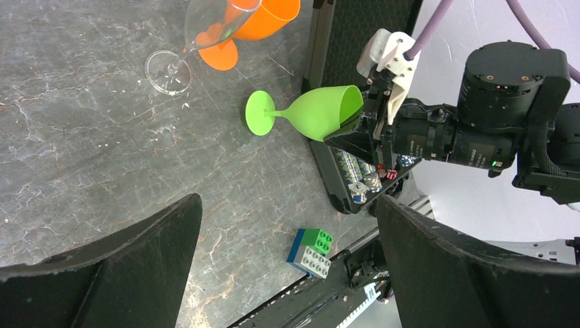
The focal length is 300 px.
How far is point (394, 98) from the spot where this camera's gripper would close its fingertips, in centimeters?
17.0

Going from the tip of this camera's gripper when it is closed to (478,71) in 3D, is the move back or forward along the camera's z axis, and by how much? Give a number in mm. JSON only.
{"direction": "forward", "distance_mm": 77}

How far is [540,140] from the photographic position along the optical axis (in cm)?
24.2

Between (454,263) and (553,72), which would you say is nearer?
(454,263)

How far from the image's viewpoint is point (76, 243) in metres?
0.331

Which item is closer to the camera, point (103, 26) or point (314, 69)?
point (103, 26)

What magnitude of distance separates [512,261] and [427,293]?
3.3 cm

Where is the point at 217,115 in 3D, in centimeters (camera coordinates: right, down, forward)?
(-12.3, -7.9, 47.4)

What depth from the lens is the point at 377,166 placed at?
0.353 m

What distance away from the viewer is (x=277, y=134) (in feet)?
1.785

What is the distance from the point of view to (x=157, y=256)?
99 mm

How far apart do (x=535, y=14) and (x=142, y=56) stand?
751 millimetres

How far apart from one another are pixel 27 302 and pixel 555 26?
83.5 centimetres

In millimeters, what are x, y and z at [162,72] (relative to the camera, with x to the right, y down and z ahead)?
(-193, -134, 428)

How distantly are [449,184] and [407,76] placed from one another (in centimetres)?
65.9

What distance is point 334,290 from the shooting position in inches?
22.15

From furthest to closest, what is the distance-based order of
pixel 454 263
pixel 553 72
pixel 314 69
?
pixel 314 69 → pixel 553 72 → pixel 454 263

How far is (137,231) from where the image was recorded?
0.097m

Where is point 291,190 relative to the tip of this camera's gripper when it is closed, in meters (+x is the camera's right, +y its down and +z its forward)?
(-0.005, 0.029, 0.392)

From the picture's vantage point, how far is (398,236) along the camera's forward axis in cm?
11.8

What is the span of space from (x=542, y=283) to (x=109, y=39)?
48.4 cm

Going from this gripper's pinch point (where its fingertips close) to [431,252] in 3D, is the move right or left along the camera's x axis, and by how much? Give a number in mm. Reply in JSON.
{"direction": "right", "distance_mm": 44}

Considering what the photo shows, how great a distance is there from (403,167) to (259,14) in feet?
1.591

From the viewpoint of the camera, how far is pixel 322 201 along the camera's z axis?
0.588 meters

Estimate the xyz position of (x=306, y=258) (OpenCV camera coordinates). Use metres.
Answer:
(0.019, 0.154, 0.485)

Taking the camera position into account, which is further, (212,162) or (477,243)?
(212,162)

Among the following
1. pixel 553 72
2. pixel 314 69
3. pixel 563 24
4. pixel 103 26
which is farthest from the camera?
pixel 563 24
